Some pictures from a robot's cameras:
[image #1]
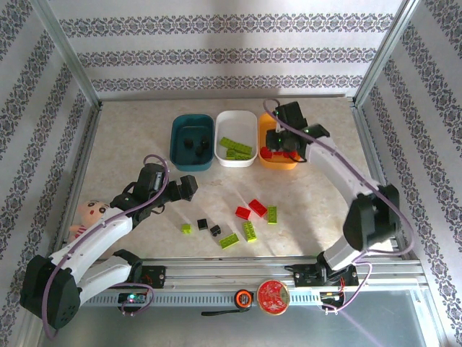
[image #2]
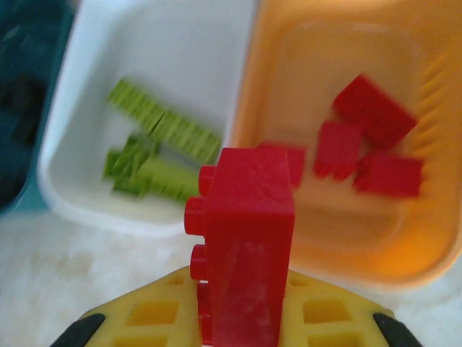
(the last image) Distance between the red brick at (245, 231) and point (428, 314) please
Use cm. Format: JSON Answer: {"estimate_cm": 26.0}
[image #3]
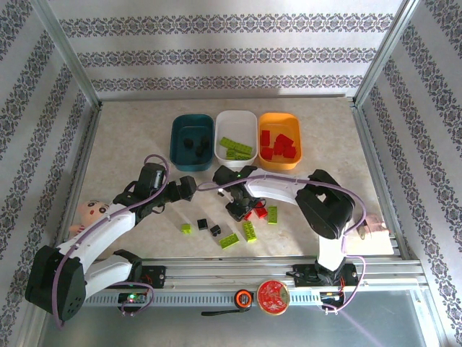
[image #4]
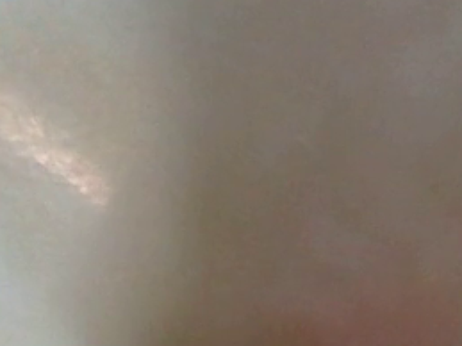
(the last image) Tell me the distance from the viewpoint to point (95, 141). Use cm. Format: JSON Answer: {"estimate_cm": 8.1}
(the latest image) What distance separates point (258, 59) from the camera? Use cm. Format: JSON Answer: {"estimate_cm": 7.6}
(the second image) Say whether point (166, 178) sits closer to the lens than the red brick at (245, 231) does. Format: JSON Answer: {"estimate": false}
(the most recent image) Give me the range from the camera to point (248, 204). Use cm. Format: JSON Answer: {"estimate_cm": 8.1}
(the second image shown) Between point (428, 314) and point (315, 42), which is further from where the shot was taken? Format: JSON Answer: {"estimate": "point (315, 42)"}
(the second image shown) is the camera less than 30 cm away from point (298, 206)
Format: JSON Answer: {"estimate": true}
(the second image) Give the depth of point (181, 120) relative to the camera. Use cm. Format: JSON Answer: {"estimate_cm": 27.1}
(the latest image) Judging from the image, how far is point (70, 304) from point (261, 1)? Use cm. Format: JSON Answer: {"estimate_cm": 4.3}
